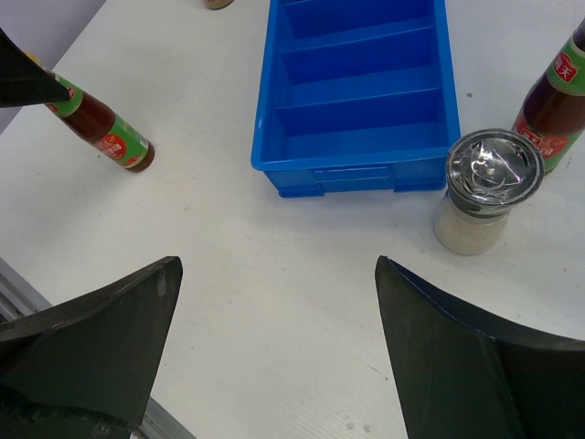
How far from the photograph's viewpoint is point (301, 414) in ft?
1.15

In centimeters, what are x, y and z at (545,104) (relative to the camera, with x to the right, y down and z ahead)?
(19.9, -9.5, 27.8)

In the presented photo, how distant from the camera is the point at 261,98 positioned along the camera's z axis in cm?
39.2

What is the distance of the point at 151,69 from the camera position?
0.59 meters

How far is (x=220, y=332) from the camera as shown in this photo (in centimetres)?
40.2

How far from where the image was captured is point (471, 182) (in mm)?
250

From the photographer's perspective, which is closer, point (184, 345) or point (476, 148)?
point (476, 148)

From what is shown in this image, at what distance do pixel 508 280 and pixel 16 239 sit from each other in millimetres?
665

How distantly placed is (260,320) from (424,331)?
317mm

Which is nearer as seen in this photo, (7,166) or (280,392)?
(280,392)

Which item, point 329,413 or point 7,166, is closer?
point 329,413

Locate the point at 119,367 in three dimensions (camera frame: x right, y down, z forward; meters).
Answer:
(-0.048, 0.040, 0.099)

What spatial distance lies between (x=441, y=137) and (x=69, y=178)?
54.0cm

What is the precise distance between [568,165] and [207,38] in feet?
1.74

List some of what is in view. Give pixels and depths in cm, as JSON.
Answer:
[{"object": "squat shiny-topped jar", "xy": [480, 197], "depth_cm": 24.7}]

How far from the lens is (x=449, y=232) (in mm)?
336

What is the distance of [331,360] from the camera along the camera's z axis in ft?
1.18

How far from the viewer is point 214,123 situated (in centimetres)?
51.2
